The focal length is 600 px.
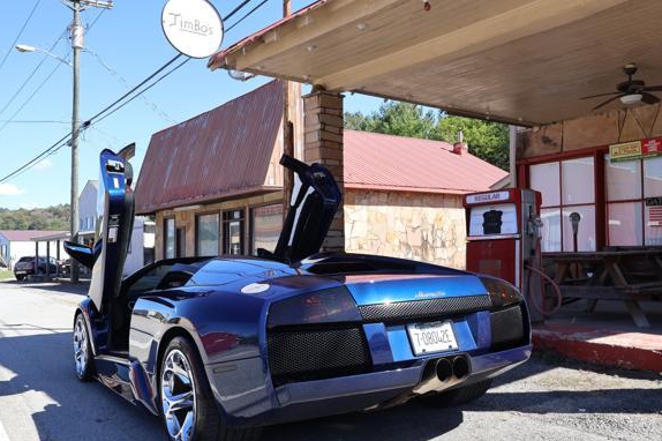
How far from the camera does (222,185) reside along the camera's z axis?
17159 mm

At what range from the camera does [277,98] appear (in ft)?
52.8

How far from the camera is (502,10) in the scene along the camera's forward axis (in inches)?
234

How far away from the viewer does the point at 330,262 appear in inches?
156

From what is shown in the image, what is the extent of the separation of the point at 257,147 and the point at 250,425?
13.4m

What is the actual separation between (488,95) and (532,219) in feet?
10.0

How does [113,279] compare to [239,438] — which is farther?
[113,279]

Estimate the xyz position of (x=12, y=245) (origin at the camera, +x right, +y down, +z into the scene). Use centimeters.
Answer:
(-3698, 288, 6997)

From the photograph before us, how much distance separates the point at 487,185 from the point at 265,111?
9032mm

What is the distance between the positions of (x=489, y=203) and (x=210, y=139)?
13448mm

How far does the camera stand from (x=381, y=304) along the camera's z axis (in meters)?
3.18

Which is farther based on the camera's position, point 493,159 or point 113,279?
point 493,159

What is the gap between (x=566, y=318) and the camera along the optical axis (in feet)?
26.3

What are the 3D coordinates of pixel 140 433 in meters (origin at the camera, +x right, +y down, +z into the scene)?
(-1.31, 1.46, 4.12)

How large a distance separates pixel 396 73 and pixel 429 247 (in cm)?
1112

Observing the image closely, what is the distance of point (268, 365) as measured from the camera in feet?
9.68

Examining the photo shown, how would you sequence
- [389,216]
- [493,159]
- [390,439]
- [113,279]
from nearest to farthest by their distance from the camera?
[390,439] → [113,279] → [389,216] → [493,159]

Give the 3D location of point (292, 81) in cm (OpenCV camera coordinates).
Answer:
(-53, -190, 824)

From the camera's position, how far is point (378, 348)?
3095 mm

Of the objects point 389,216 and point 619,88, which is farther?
point 389,216

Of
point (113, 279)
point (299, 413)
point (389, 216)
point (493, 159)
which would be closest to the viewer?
point (299, 413)

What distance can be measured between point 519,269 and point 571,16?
268cm

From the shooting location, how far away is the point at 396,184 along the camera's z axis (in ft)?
56.7
